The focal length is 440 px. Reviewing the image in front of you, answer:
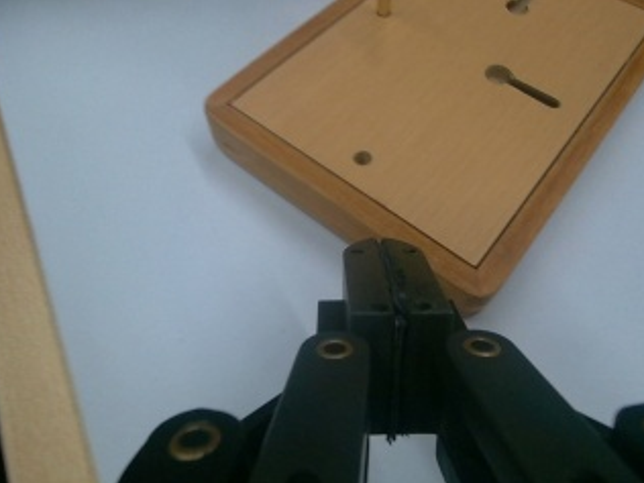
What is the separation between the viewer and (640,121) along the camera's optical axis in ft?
0.613

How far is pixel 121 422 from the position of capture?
131 mm

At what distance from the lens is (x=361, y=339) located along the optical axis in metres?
0.072

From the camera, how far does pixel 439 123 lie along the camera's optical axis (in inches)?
6.18

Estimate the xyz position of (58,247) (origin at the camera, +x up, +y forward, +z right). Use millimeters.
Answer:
(-2, 158, -92)

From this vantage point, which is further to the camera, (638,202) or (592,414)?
(638,202)

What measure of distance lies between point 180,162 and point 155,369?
8.0 cm

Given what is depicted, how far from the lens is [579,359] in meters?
0.139

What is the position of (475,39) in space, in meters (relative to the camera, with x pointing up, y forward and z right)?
(0.083, 0.178, 0.063)

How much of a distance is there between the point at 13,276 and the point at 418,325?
0.168m

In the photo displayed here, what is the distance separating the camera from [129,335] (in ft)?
0.470

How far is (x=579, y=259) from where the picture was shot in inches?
6.14

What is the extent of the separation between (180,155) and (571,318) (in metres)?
0.155

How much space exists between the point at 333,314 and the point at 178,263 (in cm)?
8.4

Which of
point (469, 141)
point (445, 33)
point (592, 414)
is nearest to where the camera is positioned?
point (592, 414)

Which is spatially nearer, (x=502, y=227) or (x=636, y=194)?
(x=502, y=227)

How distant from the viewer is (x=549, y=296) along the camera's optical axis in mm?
149
